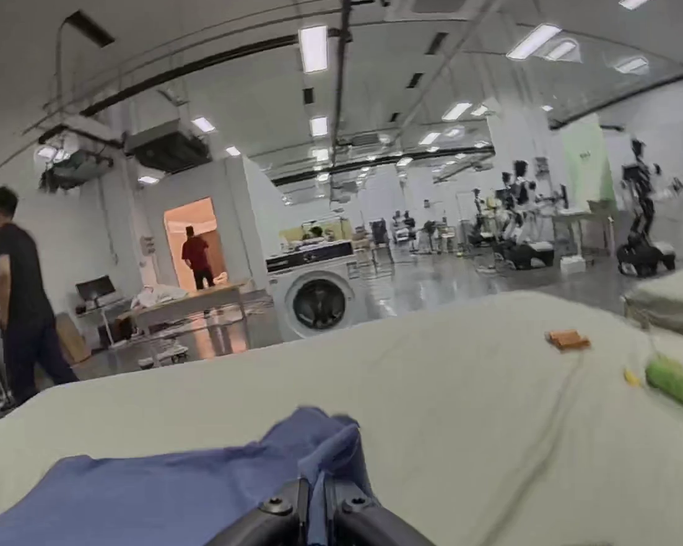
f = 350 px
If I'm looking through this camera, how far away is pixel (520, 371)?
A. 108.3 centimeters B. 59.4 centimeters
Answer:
B
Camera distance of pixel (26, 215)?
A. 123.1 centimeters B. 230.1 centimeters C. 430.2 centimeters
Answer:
C
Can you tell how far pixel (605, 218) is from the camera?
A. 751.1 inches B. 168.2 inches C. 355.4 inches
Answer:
B
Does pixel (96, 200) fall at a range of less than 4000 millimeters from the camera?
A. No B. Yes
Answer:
A
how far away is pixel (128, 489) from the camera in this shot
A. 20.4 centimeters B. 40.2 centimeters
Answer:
B
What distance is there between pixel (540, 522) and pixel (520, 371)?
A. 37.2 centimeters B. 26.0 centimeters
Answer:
A
